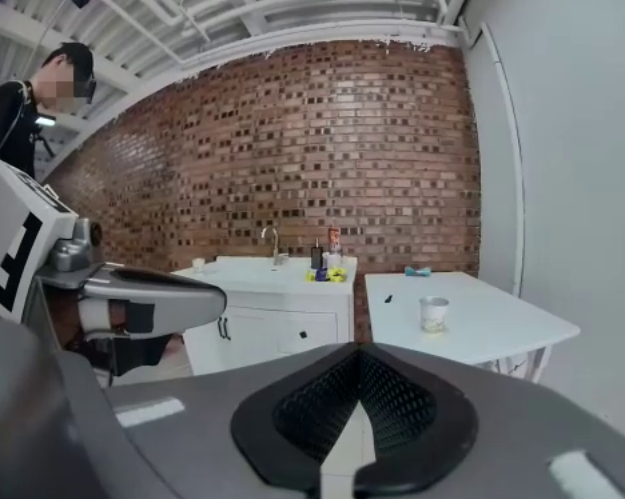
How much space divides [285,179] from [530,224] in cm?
144.9

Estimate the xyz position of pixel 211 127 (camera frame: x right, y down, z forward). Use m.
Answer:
(-0.857, -0.968, 1.465)

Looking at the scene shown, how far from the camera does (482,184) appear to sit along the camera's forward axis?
972 millimetres

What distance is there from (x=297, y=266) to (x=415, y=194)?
2.939ft

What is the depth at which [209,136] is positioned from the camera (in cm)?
147.9

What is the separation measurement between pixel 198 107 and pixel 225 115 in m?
0.363

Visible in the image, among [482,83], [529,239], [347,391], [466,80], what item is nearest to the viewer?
[347,391]

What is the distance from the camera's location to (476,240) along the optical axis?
1.053 m

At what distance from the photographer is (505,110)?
0.632 metres

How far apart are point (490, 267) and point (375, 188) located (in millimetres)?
896

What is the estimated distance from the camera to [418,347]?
38.6cm

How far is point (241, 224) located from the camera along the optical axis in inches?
57.51

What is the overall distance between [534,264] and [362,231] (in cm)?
97.7

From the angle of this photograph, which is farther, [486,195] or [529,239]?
[486,195]

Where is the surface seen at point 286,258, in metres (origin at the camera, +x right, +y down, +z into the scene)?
(-0.172, 0.057, 1.342)

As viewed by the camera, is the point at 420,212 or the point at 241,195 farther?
the point at 241,195

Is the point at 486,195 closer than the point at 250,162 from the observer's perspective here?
Yes

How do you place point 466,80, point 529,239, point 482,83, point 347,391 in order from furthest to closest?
point 466,80 > point 482,83 > point 529,239 > point 347,391

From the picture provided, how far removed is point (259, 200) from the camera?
140.2cm

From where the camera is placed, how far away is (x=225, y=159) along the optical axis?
1.451 meters

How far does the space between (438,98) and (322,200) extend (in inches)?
43.51

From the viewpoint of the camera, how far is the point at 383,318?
1.853 ft

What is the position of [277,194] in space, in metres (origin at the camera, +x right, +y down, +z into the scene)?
(-0.247, -0.373, 1.363)
